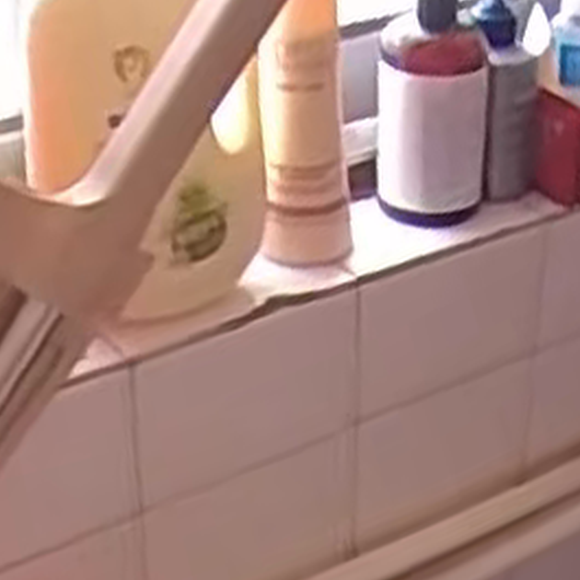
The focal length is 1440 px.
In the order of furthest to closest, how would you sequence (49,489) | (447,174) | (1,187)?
(447,174), (49,489), (1,187)

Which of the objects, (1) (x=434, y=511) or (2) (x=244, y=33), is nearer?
(2) (x=244, y=33)

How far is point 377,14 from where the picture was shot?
3.089 feet

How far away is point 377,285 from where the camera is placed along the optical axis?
84.3 cm

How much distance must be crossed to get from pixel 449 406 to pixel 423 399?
0.079 ft

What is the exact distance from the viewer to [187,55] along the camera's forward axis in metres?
0.636

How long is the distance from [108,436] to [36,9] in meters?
0.226

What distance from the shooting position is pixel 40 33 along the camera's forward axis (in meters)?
0.714

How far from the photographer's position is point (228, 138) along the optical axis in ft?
2.451

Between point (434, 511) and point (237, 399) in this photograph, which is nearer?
point (237, 399)

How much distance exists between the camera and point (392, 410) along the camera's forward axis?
2.941ft

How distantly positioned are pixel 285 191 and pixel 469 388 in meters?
0.204

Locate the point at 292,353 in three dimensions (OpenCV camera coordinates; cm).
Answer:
(0.1, 3.6, 82.7)

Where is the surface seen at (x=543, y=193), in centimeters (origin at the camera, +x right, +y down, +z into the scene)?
(16.1, -6.1, 90.4)

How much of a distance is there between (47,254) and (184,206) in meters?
0.111

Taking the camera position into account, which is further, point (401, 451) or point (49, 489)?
point (401, 451)

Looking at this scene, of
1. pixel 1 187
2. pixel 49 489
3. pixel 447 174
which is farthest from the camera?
pixel 447 174

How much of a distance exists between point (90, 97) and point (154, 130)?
0.421ft

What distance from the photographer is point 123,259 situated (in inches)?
26.93

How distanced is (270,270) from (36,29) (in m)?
0.200

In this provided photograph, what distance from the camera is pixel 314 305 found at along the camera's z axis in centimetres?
82.2

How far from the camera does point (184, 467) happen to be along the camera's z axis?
821 mm

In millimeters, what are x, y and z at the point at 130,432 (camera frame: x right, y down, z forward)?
(-86, 77, 789)
